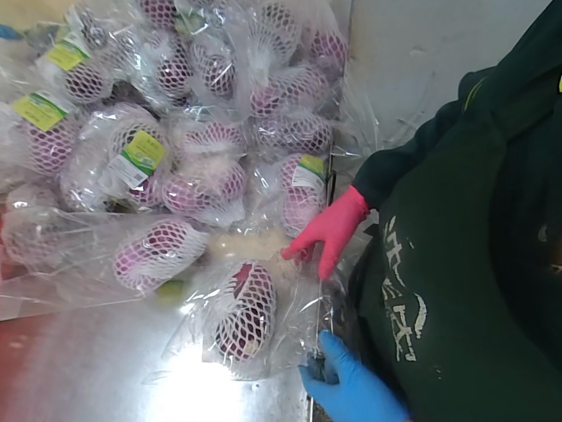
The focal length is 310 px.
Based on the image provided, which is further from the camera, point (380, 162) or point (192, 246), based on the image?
point (192, 246)

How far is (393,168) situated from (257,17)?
14.15 inches

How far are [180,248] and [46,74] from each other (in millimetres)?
430

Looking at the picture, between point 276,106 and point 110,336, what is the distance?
0.50m

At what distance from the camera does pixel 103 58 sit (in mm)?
695

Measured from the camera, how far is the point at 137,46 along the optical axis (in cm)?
66.9

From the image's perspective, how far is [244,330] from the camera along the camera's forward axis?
1.465 feet

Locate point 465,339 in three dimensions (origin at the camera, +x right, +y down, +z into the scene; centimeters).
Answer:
(14.2, 9.8, 23.5)

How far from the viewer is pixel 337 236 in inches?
17.16

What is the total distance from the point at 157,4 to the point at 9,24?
0.67 metres

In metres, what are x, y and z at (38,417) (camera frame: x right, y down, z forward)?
(-0.382, 0.325, 0.498)

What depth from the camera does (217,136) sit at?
1.982ft

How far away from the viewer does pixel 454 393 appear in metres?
0.24

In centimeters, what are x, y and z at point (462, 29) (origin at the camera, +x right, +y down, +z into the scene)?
(27.8, -27.9, 47.2)

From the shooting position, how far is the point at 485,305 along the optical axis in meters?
0.22

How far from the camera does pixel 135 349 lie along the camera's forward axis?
20.73 inches

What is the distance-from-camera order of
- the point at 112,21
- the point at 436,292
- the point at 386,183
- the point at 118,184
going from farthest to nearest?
the point at 112,21 → the point at 118,184 → the point at 386,183 → the point at 436,292

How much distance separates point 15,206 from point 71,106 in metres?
0.22

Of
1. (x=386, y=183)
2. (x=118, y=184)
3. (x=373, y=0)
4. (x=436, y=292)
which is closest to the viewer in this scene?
(x=436, y=292)

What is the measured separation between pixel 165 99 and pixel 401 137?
1.759 ft

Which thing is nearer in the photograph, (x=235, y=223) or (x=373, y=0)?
(x=373, y=0)

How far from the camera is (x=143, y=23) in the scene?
642mm
